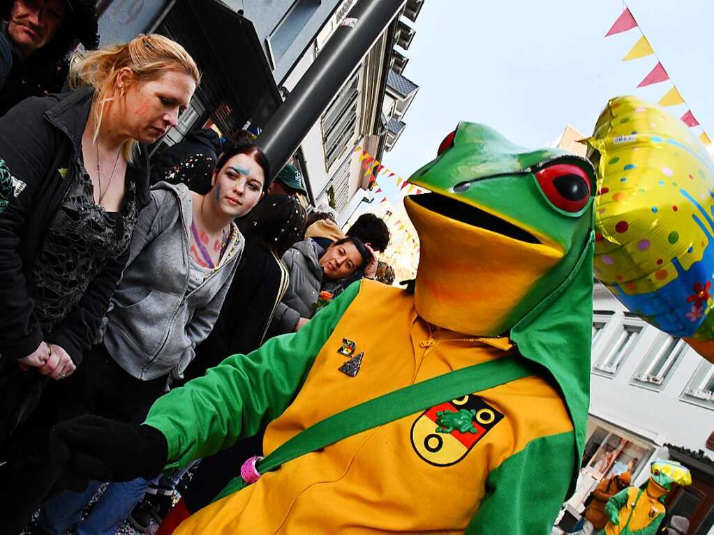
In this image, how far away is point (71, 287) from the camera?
7.79ft

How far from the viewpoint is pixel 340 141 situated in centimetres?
2794

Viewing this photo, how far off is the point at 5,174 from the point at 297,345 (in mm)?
1018

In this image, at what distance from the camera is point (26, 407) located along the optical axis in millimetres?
2398

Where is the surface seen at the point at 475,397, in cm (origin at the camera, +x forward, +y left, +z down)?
(145, -30, 33)

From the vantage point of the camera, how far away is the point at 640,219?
2.50 meters

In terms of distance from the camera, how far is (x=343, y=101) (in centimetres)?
2294

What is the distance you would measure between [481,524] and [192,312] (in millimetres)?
2206

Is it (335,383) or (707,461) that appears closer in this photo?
(335,383)

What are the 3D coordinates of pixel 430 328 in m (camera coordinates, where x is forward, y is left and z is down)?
(1.63, -0.21, 0.17)

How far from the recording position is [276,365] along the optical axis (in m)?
1.78

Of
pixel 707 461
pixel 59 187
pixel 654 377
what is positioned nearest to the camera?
pixel 59 187

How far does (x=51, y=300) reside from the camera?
2332mm

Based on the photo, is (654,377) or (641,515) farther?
(654,377)

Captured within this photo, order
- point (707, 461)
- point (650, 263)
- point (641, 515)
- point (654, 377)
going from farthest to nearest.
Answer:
point (654, 377), point (707, 461), point (641, 515), point (650, 263)

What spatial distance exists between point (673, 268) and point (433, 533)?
192 cm

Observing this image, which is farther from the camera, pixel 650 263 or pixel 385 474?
pixel 650 263

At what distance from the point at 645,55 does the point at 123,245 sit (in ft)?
15.9

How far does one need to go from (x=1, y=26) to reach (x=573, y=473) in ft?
9.21

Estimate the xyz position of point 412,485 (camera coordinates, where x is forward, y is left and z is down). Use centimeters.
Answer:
(135, -13, 51)

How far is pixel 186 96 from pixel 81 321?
107 centimetres

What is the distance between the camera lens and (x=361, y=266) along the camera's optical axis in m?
5.31

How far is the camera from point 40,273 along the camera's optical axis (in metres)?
2.25
